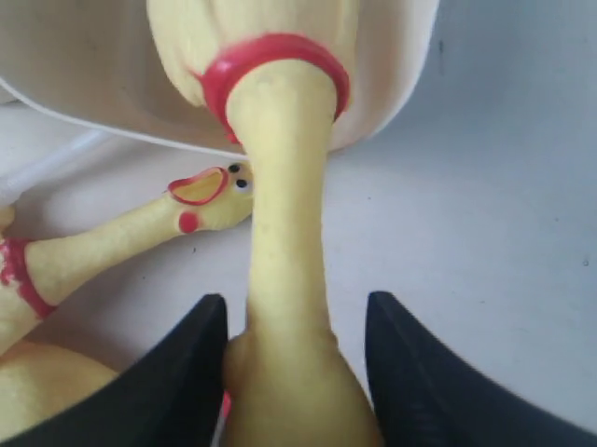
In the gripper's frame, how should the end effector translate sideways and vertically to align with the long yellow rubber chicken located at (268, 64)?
It's 0.7 cm left and 6.3 cm up.
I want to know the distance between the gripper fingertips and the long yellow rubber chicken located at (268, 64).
About 7.4 cm straight-line.
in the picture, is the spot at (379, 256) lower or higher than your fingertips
In the picture, the spot at (379, 256) appears higher than the fingertips.
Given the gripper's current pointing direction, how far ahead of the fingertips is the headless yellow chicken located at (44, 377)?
I'd say 11.4 cm.
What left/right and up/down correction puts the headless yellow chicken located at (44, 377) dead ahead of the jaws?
I'd say 14.3 cm left and 11.4 cm down.
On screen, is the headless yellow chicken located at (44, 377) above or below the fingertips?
In the image, the headless yellow chicken located at (44, 377) is below the fingertips.
